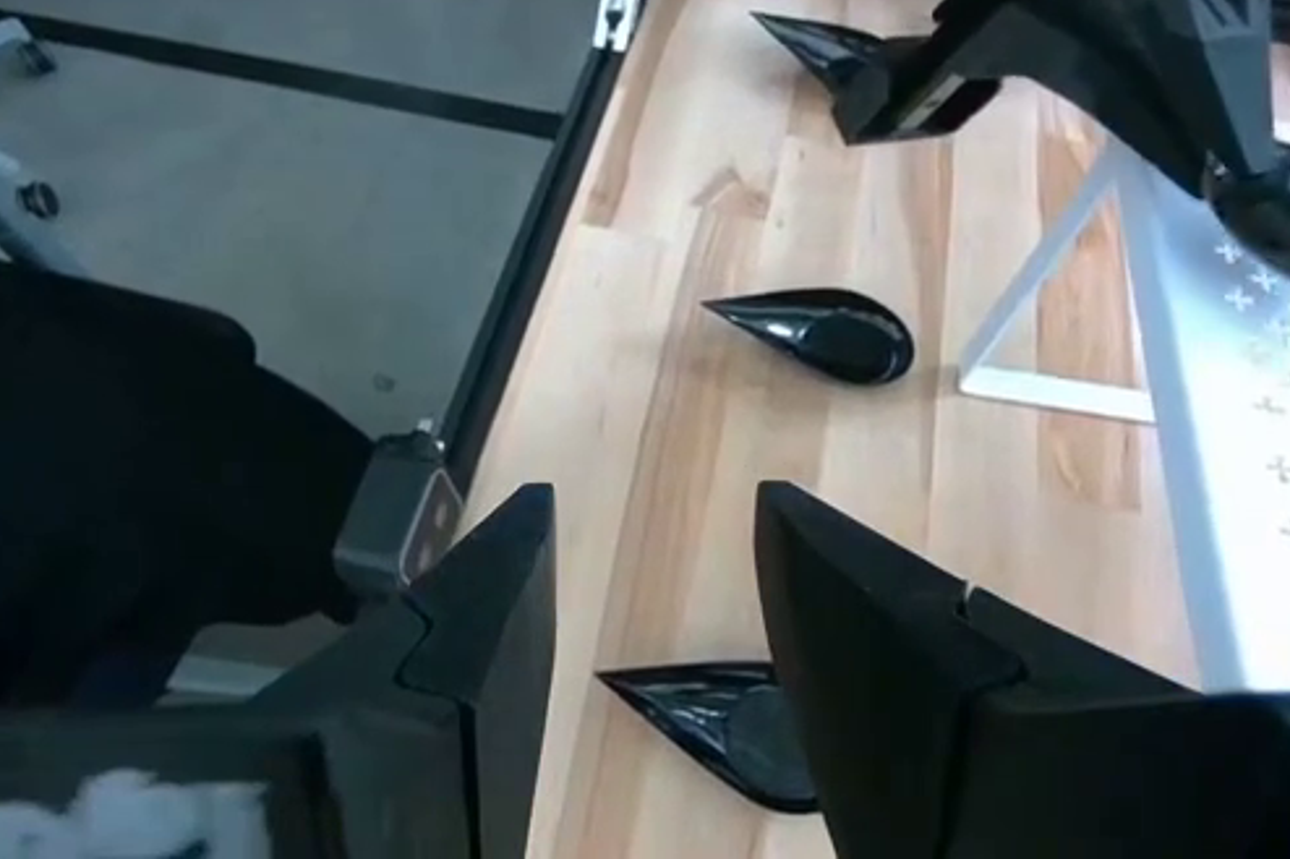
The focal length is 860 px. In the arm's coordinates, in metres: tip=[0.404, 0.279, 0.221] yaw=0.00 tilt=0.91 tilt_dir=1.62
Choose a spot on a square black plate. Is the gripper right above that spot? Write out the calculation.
Square black plate: pixel (735, 714)
Going straight down, the gripper lands at: (666, 768)
Error right in the image ≈ 0.024 m
Error up in the image ≈ 0.016 m
Image right, in the arm's axes = (cos(yaw), sin(yaw)) = (cos(0.00), sin(0.00)) = (1.000, 0.000)
Image up, in the arm's axes = (-sin(yaw), cos(yaw)) = (0.000, 1.000)
Move = error right × image right + error up × image up = 0.024 × (1.000, 0.000) + 0.016 × (0.000, 1.000) = (0.024, 0.016) m
Goal = tip + move = (0.404, 0.279) + (0.024, 0.016) = (0.428, 0.295) m
Length of the move = √(0.024² + 0.016²) = 0.029 m
Lined up (within 0.02 m)? 0.029 ≥ 0.02, so no
